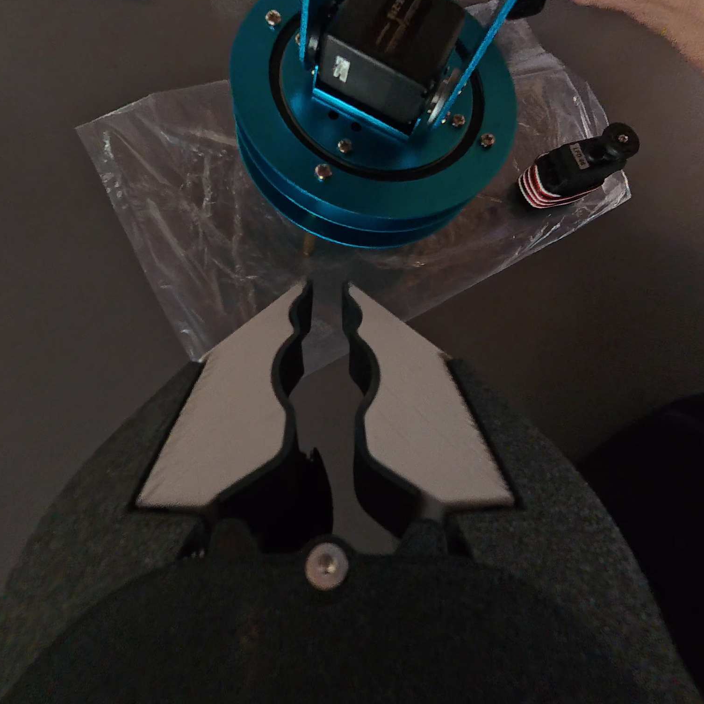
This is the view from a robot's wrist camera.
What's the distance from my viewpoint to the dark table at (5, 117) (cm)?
18
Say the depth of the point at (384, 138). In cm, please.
14
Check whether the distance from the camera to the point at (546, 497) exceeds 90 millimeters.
no
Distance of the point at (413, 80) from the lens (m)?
0.12
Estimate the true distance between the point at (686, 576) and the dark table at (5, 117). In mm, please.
412
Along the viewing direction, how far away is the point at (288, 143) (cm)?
13
